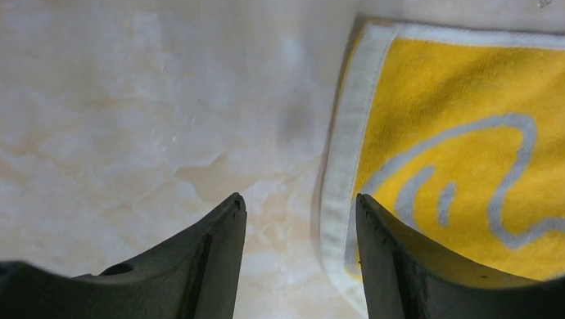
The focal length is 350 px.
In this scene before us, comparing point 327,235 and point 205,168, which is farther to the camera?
point 327,235

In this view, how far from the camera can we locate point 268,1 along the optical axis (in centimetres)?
15.0

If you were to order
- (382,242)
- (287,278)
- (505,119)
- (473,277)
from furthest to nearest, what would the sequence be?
(287,278) → (505,119) → (382,242) → (473,277)

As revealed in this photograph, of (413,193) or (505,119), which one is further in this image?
(413,193)

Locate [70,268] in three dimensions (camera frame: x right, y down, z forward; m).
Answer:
(-0.130, 0.067, 0.222)

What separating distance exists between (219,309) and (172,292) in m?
0.041

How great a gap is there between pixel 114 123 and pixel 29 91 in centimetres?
3.9

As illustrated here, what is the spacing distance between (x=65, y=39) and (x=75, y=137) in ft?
0.158

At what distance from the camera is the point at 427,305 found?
0.064m

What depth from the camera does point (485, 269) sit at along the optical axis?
0.073 metres

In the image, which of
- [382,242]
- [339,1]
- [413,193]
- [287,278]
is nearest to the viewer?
[382,242]

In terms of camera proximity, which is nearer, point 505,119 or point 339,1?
point 339,1

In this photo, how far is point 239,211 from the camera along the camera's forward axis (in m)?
0.131

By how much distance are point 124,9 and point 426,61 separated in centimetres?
13.5

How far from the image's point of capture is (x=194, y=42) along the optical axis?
0.519ft

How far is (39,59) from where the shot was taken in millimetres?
162

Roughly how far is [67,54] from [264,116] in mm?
92

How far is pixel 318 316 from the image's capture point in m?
0.242

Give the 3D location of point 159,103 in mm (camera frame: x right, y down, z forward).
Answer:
(-59, -27, 172)

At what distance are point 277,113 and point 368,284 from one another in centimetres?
9.0

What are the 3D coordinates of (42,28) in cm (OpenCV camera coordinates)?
(-10.4, -5.7, 15.6)

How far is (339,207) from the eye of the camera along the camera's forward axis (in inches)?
7.83

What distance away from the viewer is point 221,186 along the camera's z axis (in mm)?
193
